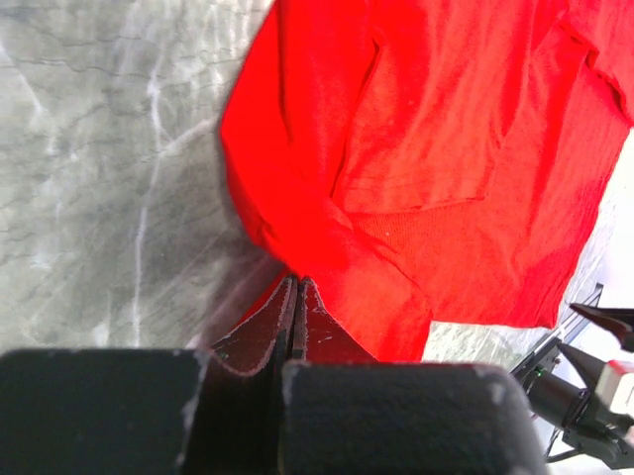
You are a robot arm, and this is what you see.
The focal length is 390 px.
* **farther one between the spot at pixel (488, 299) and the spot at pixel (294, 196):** the spot at pixel (488, 299)
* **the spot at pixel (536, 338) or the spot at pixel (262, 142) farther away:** the spot at pixel (536, 338)
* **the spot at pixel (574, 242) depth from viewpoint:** 503 millimeters
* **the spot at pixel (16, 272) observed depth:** 129 millimeters
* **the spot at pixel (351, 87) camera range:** 189 millimeters
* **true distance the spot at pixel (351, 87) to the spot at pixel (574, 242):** 456 millimeters
